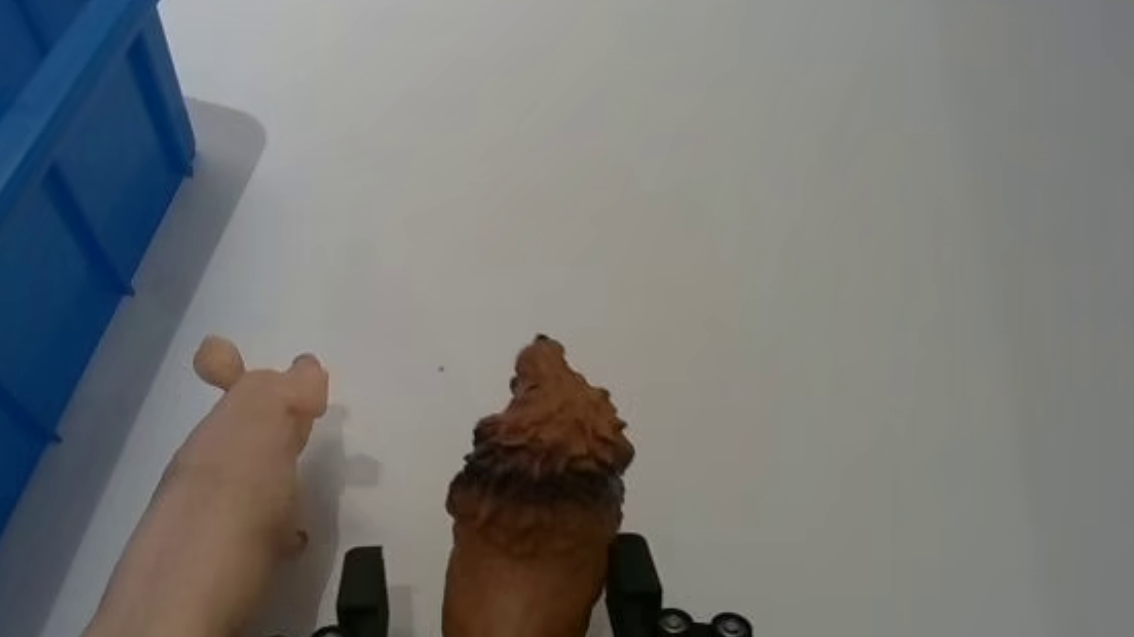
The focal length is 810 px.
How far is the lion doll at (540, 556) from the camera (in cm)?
15.6
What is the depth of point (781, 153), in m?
0.276
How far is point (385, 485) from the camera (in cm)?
21.0
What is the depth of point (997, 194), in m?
0.270
